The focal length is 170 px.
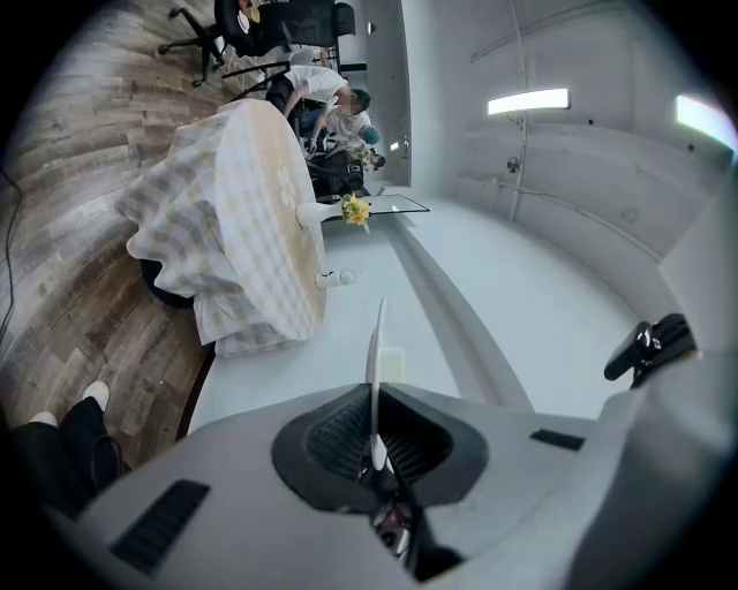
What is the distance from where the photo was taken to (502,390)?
0.498 metres

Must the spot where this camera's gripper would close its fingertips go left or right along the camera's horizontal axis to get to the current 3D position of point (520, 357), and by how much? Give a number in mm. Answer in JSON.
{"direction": "right", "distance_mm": 532}

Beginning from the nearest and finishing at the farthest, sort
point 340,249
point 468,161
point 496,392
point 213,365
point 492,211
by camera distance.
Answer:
point 496,392 < point 213,365 < point 340,249 < point 492,211 < point 468,161

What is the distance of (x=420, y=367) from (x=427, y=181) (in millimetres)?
2895

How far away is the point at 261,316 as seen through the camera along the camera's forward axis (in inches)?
12.85

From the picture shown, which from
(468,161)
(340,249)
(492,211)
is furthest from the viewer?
(468,161)

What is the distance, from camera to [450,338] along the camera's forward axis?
29.86 inches

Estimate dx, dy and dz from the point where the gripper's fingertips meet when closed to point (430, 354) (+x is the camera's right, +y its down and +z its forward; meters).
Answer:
(0.253, 0.213, 0.598)

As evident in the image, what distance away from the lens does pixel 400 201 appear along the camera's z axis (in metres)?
1.819

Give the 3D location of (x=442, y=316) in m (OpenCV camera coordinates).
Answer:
(0.375, 0.122, 0.864)

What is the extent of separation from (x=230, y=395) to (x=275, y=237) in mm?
731

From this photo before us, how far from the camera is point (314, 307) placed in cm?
81.2

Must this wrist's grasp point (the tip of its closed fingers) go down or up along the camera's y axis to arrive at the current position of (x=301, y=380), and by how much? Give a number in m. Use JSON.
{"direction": "down", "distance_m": 0.315}

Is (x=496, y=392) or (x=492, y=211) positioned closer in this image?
(x=496, y=392)

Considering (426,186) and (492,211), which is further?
(426,186)

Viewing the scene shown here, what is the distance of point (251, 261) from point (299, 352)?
572 millimetres

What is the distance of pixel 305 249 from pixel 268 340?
1.617 feet

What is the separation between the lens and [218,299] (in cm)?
28.5

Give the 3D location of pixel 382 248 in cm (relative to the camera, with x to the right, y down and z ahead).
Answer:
(10.6, -39.7, 151.3)

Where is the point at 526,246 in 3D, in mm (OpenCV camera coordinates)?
(1304, -393, 1143)

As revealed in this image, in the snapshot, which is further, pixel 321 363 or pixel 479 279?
pixel 479 279

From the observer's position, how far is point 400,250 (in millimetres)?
1451

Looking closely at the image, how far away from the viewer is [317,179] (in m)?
1.580

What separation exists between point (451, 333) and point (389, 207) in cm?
128.4

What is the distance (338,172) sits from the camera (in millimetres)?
1520

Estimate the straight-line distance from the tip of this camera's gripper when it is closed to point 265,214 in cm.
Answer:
48.4

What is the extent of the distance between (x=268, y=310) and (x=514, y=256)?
4.792 feet
